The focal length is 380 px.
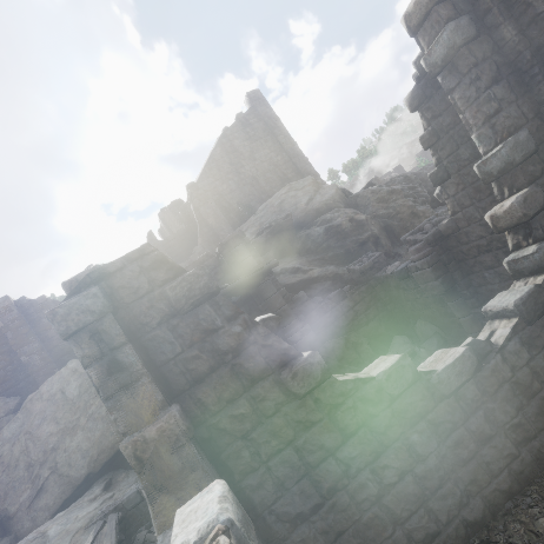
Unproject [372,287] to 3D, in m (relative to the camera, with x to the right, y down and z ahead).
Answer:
(4.47, 0.75, 16.71)

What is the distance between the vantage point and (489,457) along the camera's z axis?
572 centimetres

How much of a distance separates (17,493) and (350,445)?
771 inches

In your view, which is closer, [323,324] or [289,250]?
[323,324]

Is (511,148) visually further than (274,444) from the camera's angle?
Yes

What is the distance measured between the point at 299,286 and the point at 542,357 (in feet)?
44.5

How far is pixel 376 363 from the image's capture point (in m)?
6.26

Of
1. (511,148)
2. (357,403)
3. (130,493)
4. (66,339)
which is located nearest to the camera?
(66,339)

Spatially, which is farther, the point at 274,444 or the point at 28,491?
the point at 28,491

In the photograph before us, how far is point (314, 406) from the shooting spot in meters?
5.34

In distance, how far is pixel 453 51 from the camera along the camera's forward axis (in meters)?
7.30

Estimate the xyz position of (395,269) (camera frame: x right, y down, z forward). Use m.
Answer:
(4.99, -0.08, 15.28)

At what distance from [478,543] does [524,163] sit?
21.1 ft

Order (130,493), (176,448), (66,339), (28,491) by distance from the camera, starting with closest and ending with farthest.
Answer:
(176,448) → (66,339) → (130,493) → (28,491)

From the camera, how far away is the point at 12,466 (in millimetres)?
18056

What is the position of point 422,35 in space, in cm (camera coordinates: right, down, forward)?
(303, -473, 785)

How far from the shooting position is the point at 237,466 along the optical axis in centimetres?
495

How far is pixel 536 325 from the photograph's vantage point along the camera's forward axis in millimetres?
6426

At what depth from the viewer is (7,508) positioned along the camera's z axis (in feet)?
56.1

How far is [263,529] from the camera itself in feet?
15.8

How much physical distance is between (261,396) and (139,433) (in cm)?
169

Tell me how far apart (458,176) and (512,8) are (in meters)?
3.75

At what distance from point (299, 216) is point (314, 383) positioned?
20589mm
